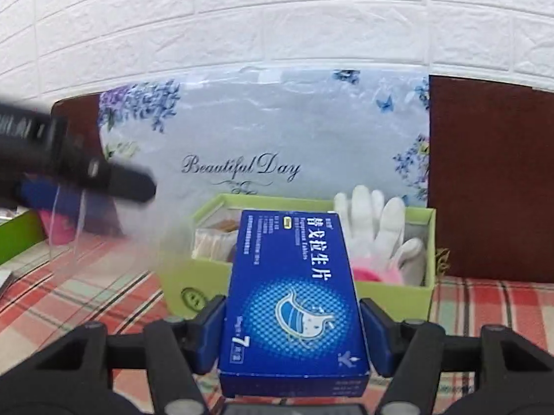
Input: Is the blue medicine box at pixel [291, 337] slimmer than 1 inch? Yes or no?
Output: no
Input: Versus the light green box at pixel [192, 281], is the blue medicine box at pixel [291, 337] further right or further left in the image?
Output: right
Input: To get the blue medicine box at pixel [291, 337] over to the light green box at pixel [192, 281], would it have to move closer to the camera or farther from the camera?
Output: farther
